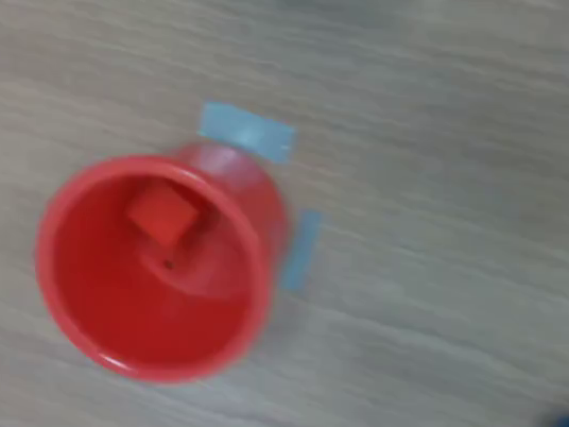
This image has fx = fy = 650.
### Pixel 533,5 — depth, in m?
0.260 m.

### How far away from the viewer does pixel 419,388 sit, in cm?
32.5 cm.

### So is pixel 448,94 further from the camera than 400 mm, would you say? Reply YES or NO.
NO.

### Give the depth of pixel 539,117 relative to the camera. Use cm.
27.2 cm.

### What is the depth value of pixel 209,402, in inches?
14.0 in.

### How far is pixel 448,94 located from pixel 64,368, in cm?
25.4 cm.

